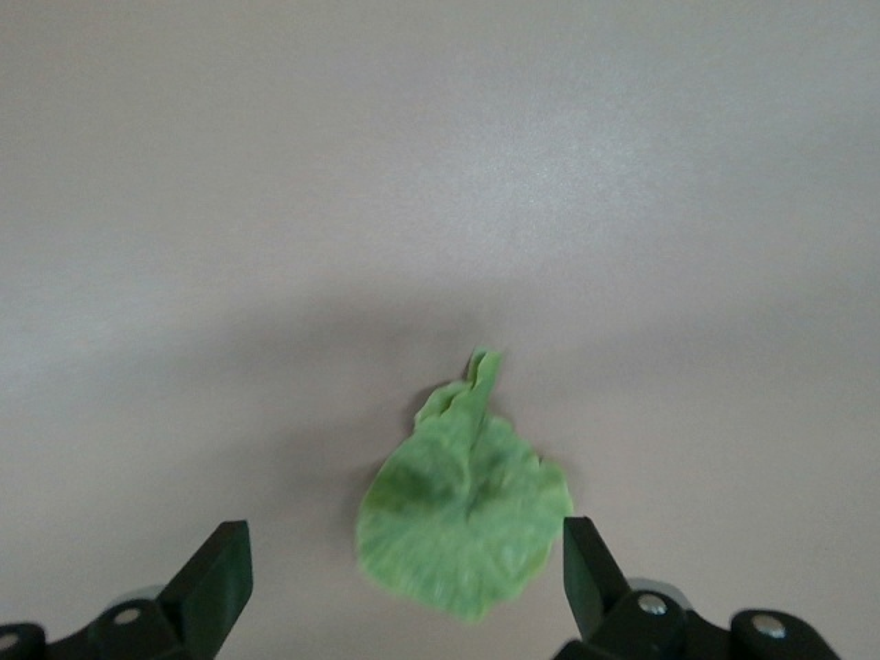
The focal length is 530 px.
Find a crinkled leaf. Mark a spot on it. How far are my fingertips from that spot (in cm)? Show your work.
Where the fingertips would meet: at (408, 525), depth ≈ 16.4 cm
Crinkled leaf: at (462, 509), depth ≈ 28.8 cm
Ahead = object depth - fingertip depth = 28.8 - 16.4 = 12.4 cm
Right of the fingertips ≈ 2.1 cm
Down from the fingertips ≈ 3.6 cm
Distance = √(ahead² + right² + down²) = √(12.4² + 2.1² + 3.6²) = 13.1 cm
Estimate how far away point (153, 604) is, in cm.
10.9
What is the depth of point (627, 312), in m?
0.274
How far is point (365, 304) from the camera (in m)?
0.274
